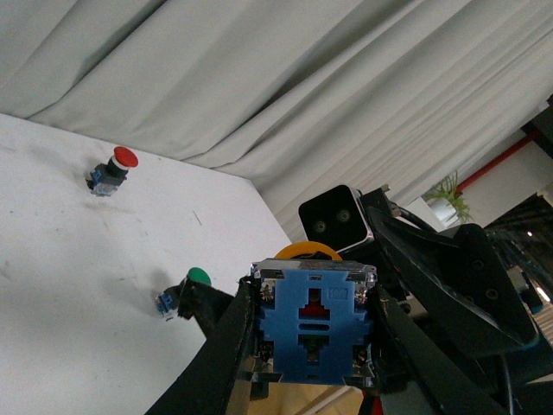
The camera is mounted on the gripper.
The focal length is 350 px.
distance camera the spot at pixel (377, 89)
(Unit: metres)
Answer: 0.917 metres
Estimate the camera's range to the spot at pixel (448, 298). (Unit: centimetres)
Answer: 14.6 centimetres
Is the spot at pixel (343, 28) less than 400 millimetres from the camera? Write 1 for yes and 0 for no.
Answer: 0
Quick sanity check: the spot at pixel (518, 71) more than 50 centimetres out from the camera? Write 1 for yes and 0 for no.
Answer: 1
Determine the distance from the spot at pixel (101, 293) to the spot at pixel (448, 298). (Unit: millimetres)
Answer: 391 millimetres
